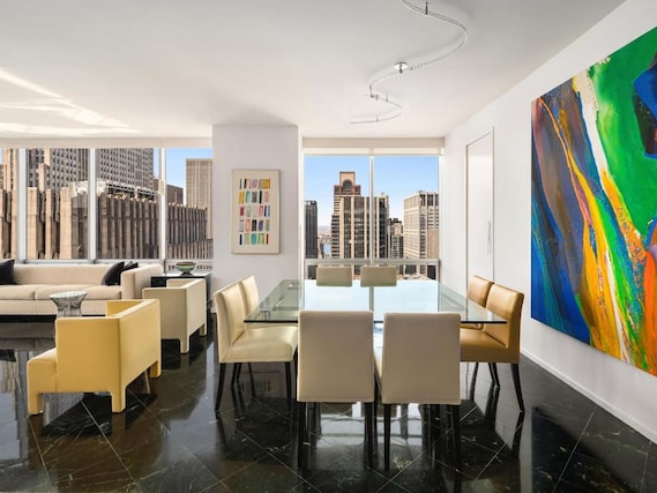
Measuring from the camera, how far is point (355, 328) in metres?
2.18

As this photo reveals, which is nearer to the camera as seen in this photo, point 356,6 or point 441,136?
point 356,6

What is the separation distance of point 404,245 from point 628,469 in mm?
4963

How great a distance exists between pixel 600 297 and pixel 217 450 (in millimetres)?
2698

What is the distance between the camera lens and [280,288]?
149 inches

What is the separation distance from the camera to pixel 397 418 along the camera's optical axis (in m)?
2.70

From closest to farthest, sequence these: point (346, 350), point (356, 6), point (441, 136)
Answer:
point (346, 350), point (356, 6), point (441, 136)

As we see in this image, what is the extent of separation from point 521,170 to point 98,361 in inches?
156

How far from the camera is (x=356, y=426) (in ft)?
8.50

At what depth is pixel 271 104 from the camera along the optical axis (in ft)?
15.5

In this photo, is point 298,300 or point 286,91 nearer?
point 298,300

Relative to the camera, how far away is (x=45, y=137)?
6.52 metres

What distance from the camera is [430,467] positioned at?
2.14m

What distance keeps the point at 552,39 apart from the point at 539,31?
0.20 metres

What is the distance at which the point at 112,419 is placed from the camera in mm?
2714

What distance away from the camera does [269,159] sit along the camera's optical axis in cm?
576

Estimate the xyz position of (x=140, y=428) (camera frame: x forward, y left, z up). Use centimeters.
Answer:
(258, 120, -116)

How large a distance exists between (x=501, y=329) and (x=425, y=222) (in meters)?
4.10

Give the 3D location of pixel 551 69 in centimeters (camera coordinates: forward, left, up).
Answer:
(342, -193, 153)

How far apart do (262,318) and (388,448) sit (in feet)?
3.49

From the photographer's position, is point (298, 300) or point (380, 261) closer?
point (298, 300)

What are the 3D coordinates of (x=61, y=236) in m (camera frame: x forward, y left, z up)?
(6.84, 4.48, 0.17)

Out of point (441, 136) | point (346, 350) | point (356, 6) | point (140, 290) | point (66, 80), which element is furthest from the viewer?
point (441, 136)
